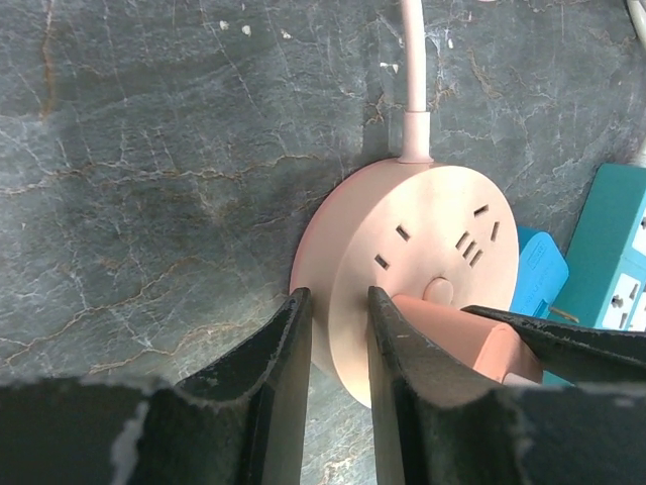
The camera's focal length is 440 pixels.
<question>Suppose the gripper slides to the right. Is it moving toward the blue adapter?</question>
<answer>Yes</answer>
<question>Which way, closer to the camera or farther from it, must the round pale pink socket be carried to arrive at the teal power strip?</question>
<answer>Farther</answer>
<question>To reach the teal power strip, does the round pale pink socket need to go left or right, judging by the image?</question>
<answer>Right</answer>
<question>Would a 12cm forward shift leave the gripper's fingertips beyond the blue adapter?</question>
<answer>Yes</answer>
